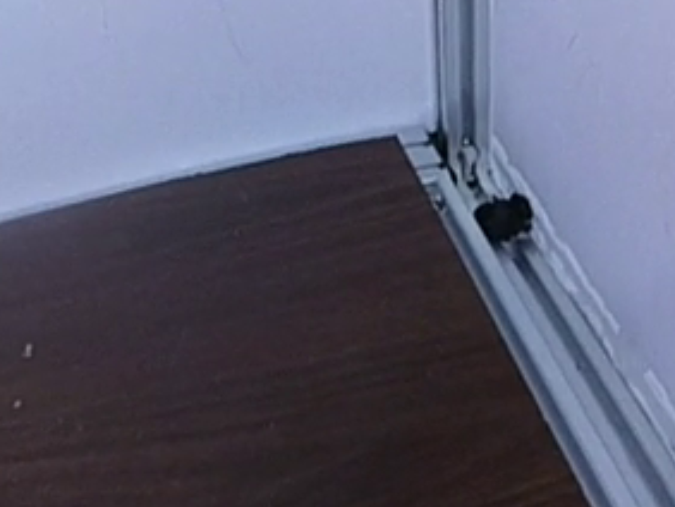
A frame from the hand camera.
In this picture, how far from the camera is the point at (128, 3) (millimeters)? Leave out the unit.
456
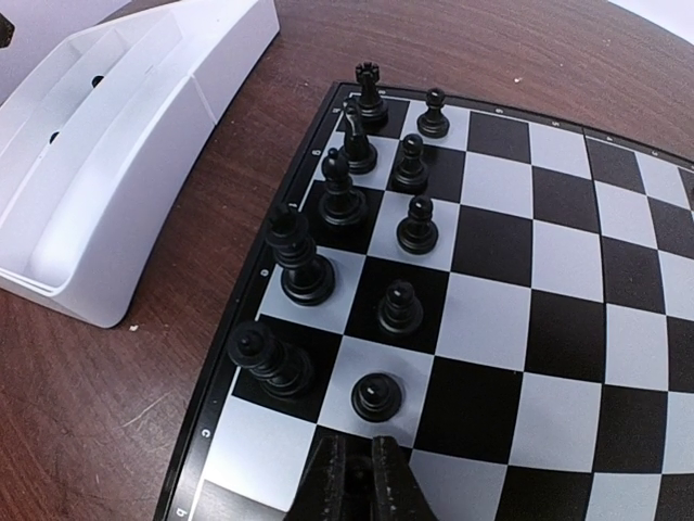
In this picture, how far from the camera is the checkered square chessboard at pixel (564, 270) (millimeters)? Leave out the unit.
126
